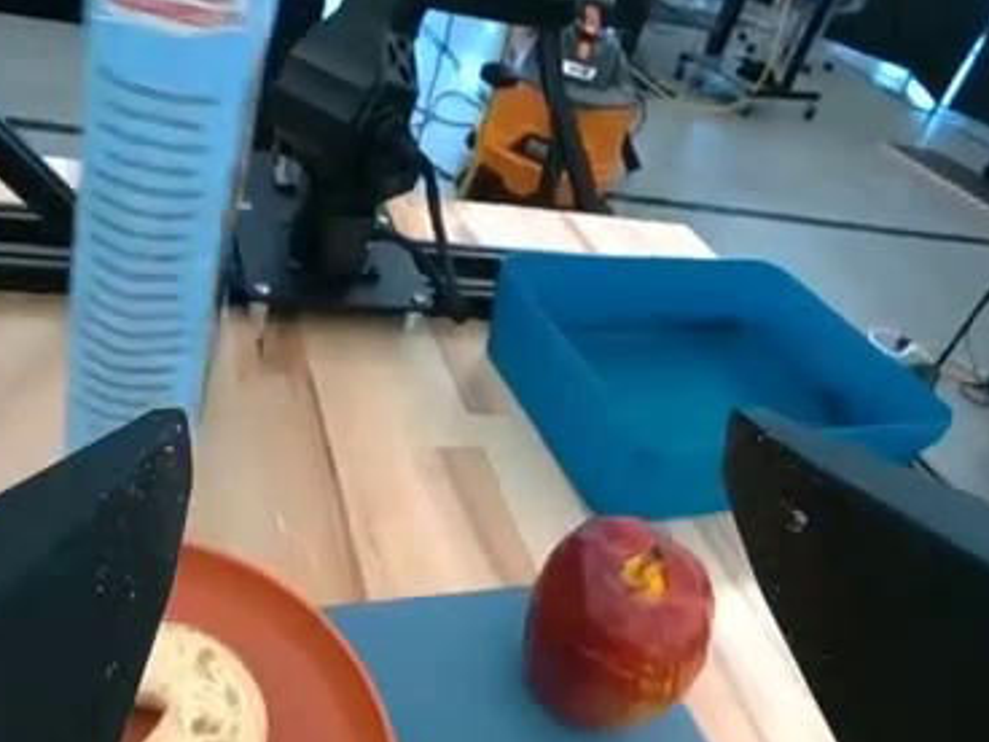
(1) Scanning the gripper left-to-right across the camera view, does it line up with the red apple after or before crossing where it is now?
(1) before
(2) after
Solution: 2
(2) Where would you grab the plate @ column 329, row 729, its right or left side, to pull it out toward the nearest side edge of the image?
(1) right
(2) left
Solution: 2
(3) For the longest reach from an image edge to the plate @ column 329, row 729, should the arm enter from the right or left edge?
(1) left
(2) right
Solution: 2
